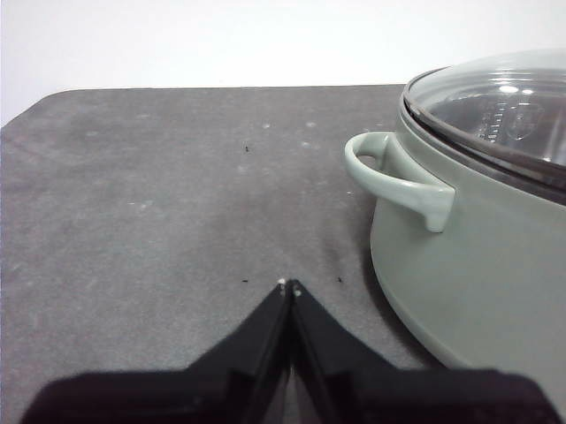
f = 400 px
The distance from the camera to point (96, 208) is 37.8cm.
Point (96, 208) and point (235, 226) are 13.5cm apart.
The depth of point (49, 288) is 28.9cm.
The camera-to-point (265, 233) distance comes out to 35.1cm.
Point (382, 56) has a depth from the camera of 73.0cm.
